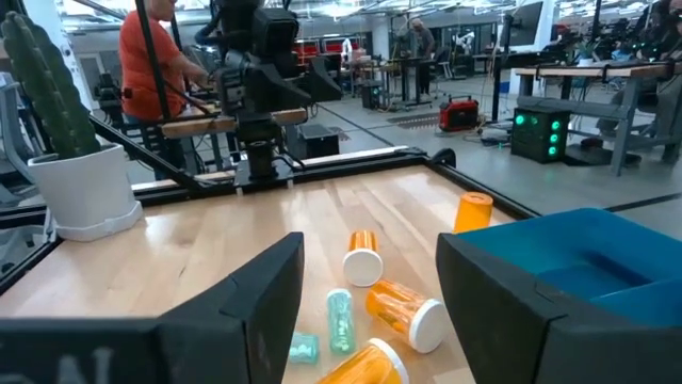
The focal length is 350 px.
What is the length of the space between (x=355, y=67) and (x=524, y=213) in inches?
198.23

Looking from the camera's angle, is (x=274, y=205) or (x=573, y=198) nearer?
(x=274, y=205)

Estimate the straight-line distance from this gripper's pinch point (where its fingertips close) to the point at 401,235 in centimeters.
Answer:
41.3

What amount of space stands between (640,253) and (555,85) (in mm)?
4299

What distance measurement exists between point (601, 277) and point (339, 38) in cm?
531.3

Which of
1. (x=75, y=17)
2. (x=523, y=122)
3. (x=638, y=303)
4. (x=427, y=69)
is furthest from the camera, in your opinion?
(x=427, y=69)

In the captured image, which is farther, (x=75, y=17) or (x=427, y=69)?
(x=427, y=69)

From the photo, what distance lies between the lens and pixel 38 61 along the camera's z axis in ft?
1.742

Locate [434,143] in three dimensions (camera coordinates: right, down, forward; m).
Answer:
(1.102, -0.565, 4.031)

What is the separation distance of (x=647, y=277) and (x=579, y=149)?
387.5cm

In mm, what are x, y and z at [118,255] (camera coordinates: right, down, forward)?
(-339, 98, 523)

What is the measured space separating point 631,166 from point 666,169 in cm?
23.4

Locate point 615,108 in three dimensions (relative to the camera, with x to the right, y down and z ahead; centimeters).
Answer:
(232.7, -70.4, 287.7)

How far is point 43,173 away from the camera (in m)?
0.543

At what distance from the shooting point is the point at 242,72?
0.421 metres

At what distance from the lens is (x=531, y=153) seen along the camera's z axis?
359.0 cm

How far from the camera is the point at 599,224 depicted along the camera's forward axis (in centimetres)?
37.7

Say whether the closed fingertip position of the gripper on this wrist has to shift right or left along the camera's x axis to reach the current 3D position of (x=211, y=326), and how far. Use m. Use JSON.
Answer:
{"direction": "left", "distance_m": 0.031}

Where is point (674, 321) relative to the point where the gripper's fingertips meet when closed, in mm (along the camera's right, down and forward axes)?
(270, 91, 178)

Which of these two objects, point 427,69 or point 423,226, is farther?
point 427,69

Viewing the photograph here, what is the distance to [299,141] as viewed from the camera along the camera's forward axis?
2.550 m

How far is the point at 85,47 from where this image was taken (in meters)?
4.082

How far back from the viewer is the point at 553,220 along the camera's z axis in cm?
38.6

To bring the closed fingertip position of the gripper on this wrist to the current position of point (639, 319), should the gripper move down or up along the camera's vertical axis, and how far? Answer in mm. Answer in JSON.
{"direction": "down", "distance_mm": 84}

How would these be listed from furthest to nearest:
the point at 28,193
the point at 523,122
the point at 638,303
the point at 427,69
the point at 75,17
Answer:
the point at 427,69, the point at 75,17, the point at 523,122, the point at 28,193, the point at 638,303

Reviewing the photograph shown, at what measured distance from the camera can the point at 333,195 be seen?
2.263ft

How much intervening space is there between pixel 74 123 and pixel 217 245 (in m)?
0.325
